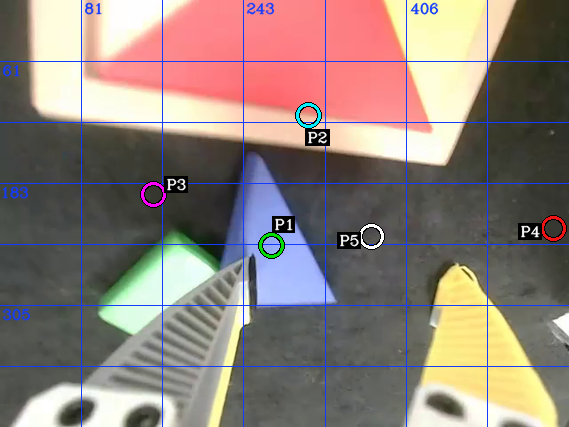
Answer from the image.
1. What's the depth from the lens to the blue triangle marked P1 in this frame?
About 13.0 centimeters.
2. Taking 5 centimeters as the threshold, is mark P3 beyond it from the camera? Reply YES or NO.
YES.
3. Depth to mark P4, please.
About 17.0 centimeters.
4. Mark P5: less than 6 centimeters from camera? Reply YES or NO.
NO.
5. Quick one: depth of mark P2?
About 11.6 centimeters.
